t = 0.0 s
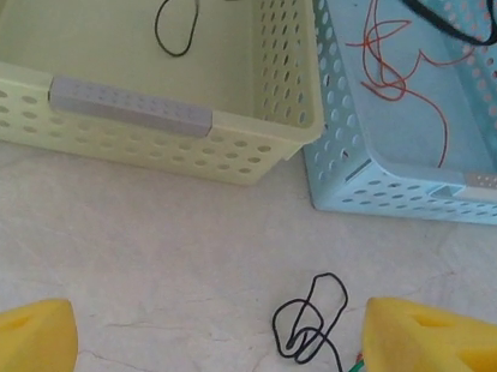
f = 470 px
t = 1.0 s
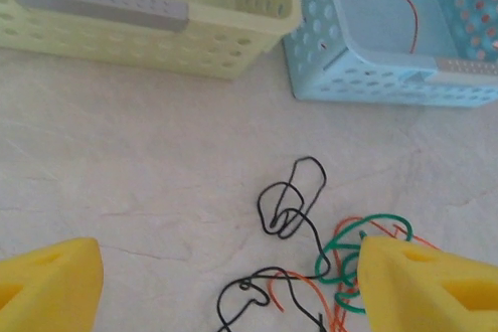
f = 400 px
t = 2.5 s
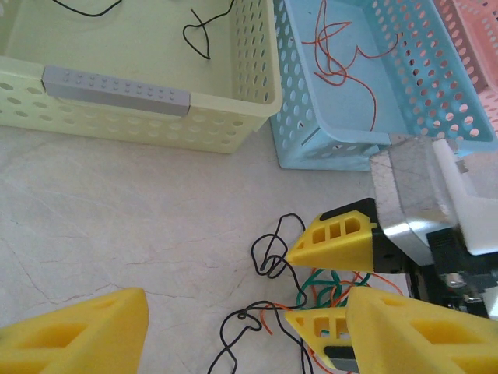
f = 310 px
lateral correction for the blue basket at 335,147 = right
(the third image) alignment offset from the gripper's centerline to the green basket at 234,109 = left 0.3 inches and up 1.2 inches
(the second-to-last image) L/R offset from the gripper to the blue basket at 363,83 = right 3.7 inches
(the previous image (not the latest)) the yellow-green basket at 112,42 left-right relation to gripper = left
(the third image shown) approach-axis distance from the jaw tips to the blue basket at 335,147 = 6.9 inches
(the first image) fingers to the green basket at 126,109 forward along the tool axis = 5.6 inches
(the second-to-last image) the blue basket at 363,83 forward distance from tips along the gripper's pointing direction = 7.3 inches
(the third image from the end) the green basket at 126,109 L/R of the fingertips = left
